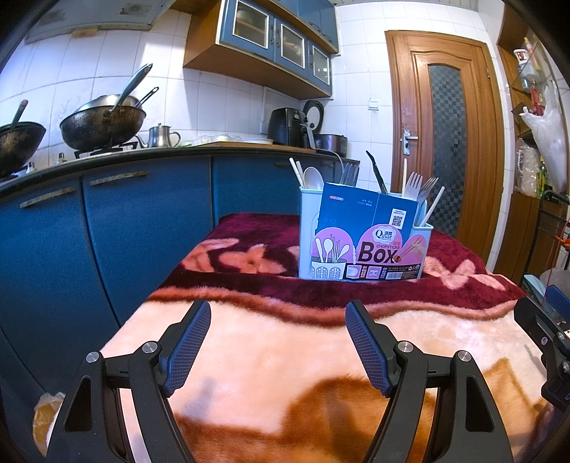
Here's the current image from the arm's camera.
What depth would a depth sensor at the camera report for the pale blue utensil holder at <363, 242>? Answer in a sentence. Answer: The z-distance from the camera to the pale blue utensil holder at <363, 242> is 24.7 centimeters.
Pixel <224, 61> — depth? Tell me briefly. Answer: Pixel <224, 61> is at a depth of 80.7 centimeters.
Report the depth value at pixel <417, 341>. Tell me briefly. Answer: The camera is separated from pixel <417, 341> by 15.9 centimeters.
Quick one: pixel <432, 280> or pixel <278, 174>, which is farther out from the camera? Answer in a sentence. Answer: Of pixel <278, 174> and pixel <432, 280>, the camera is farther from pixel <278, 174>.
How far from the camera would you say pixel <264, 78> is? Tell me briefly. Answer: Judging by eye, pixel <264, 78> is 109.1 centimeters from the camera.
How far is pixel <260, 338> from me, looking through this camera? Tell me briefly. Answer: Pixel <260, 338> sits 17.6 centimeters from the camera.
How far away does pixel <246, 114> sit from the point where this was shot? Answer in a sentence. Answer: The estimated depth of pixel <246, 114> from the camera is 121.9 centimeters.
